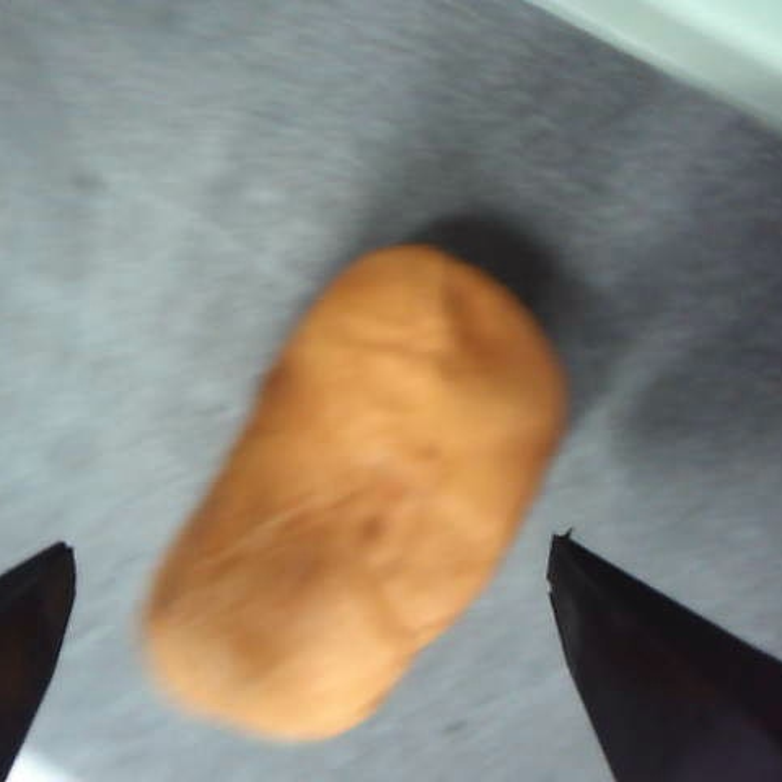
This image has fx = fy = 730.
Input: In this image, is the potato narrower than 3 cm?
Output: no
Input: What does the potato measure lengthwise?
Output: 9 cm
